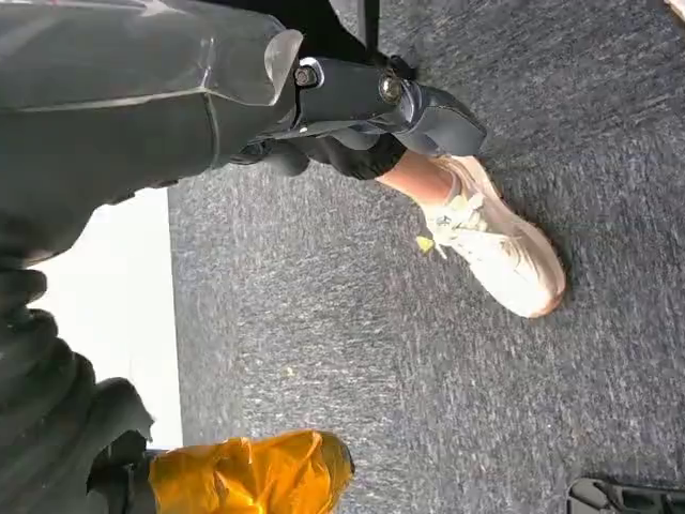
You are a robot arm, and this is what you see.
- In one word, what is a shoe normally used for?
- Walking
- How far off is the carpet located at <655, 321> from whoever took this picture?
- 44.3 cm
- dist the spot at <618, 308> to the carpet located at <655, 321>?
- 3.5 cm
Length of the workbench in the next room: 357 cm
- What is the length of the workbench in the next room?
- 357 cm
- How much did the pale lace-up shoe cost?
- Can't tell from the photo
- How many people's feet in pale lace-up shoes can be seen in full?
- One
